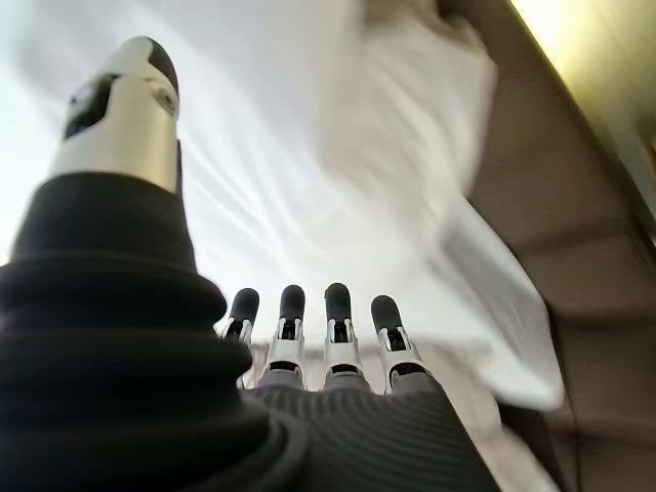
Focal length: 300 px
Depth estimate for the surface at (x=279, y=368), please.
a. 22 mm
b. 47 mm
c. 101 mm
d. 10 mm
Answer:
c
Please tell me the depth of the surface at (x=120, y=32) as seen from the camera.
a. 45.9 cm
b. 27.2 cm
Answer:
b
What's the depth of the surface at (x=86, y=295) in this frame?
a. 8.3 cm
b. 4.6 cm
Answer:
b
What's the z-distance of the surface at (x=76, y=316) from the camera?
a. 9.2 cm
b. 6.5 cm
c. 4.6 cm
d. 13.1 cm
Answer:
c
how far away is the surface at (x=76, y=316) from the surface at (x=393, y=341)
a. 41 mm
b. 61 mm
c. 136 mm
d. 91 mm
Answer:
d
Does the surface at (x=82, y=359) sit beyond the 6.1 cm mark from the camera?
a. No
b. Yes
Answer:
a
